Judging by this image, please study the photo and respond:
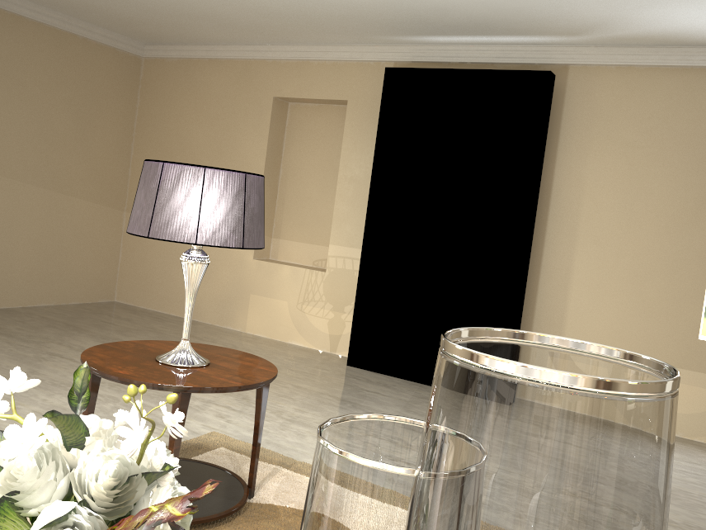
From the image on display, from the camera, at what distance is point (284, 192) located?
612 cm

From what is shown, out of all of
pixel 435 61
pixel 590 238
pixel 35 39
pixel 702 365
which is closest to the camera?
pixel 702 365

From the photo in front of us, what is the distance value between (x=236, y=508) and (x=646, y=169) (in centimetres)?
335

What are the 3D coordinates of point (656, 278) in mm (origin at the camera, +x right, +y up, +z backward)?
(1882, -83, -4538)

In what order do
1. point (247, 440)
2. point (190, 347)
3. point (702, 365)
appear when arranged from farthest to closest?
1. point (702, 365)
2. point (247, 440)
3. point (190, 347)

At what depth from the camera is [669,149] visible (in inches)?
177

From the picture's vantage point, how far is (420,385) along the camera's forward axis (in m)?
4.94

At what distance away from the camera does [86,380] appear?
3.71 ft

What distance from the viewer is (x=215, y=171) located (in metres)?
2.34

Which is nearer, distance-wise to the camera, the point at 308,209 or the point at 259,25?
the point at 259,25

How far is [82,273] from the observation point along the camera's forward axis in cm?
636

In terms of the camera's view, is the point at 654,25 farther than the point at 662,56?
No

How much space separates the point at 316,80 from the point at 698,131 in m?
2.79

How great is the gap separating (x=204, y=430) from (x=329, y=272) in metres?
2.38

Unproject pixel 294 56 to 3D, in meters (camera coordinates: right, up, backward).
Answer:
(-0.46, 1.66, -5.75)

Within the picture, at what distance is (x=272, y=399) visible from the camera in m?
4.13

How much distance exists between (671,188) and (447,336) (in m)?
4.19

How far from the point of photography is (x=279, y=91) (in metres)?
5.87

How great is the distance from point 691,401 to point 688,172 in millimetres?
1386

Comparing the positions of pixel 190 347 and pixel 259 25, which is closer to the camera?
pixel 190 347

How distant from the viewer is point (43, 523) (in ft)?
3.33

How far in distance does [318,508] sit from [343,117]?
5149mm

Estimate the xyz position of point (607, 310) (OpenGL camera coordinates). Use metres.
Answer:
(1.62, -0.29, -4.68)
